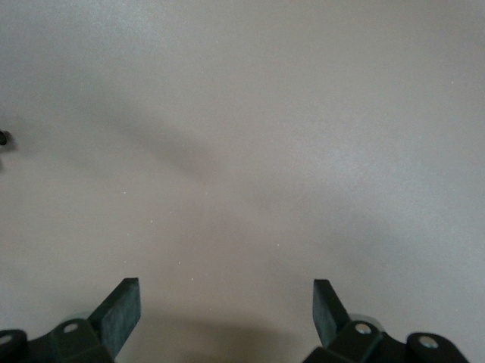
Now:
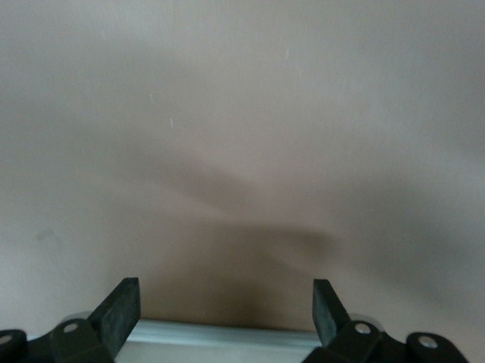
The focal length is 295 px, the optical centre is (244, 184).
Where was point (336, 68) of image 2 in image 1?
[309, 256]
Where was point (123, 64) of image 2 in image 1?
[163, 240]
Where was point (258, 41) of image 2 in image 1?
[259, 236]
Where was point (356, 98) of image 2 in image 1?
[320, 274]
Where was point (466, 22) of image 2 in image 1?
[390, 238]
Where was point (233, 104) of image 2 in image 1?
[238, 271]
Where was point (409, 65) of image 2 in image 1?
[356, 258]
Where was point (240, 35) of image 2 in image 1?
[248, 232]
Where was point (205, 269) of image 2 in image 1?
out of view
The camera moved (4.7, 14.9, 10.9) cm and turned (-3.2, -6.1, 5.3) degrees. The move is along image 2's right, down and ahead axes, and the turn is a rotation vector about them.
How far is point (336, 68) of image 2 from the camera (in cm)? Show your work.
Match in image 1: (309, 256)
Lens distortion: small
Without the rotation = (309, 256) rotated by (3.2, 6.1, -5.3) degrees = (348, 233)
Disparity in y = 233 - 68 = 165 px
Pixels from centre = 233 - 184 = 49 px
Depth = (focal length * move down - pixels from centre * move ahead) / disparity = (295 * 14.9 - 49 * 10.9) / 165 = (4395.5 - 534.1) / 165 = 3861.4 / 165 = 23.4 cm
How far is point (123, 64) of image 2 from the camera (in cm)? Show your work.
Match in image 1: (163, 240)
Lens distortion: small
Without the rotation = (163, 240) rotated by (3.2, 6.1, -5.3) degrees = (201, 228)
Disparity in y = 228 - 64 = 164 px
Pixels from centre = 228 - 184 = 44 px
Depth = (focal length * move down - pixels from centre * move ahead) / disparity = (295 * 14.9 - 44 * 10.9) / 164 = (4395.5 - 479.6) / 164 = 3915.9 / 164 = 23.9 cm
